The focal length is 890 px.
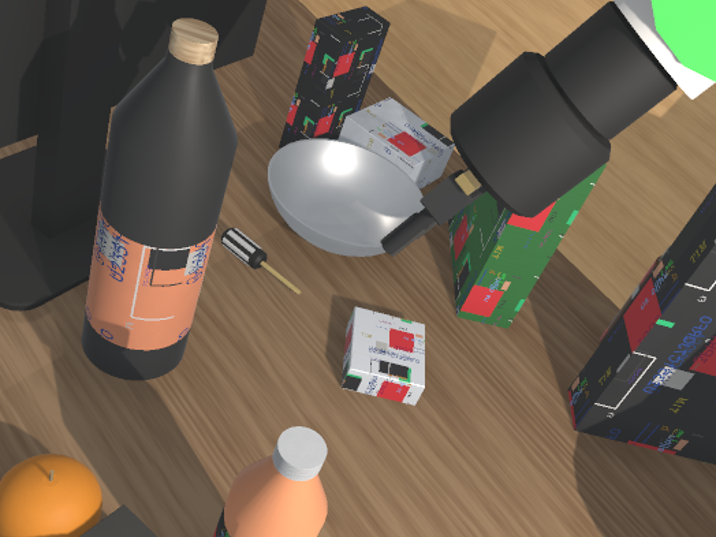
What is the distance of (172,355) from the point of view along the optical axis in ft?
2.511

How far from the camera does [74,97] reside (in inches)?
29.49

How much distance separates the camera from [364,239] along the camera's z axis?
3.231 feet

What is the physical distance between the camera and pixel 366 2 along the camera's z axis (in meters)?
1.312

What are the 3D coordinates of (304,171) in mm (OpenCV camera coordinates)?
(-60, -109, 1010)

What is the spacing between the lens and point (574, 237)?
3.689ft

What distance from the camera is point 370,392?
0.825 meters

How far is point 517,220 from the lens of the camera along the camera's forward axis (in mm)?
853

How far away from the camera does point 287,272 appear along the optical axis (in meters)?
0.916

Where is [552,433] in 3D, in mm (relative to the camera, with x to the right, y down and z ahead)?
(192, 163, 861)

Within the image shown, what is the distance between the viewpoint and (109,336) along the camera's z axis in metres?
0.731

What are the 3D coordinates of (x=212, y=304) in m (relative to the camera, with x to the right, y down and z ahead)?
(-0.138, 0.034, 0.853)
